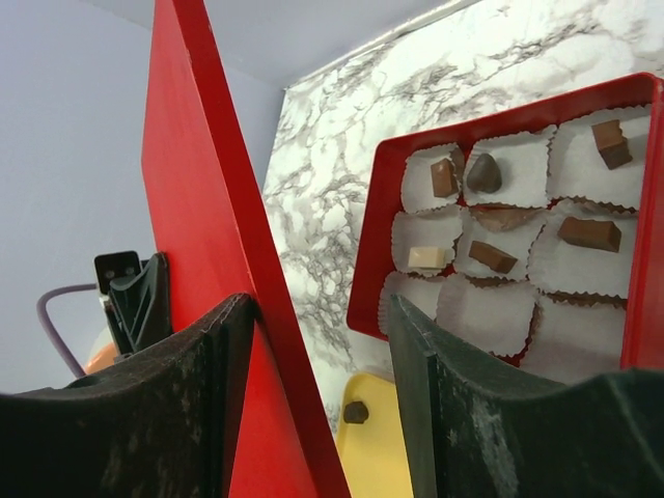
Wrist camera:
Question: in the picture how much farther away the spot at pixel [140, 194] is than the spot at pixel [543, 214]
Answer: 40.7 cm

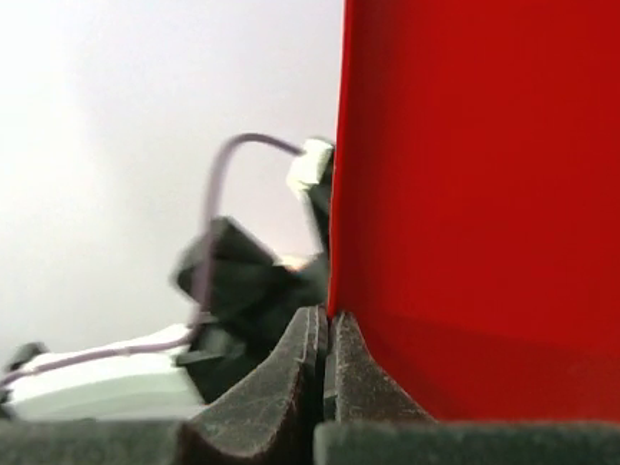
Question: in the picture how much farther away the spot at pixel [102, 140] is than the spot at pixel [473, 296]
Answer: 70.9 cm

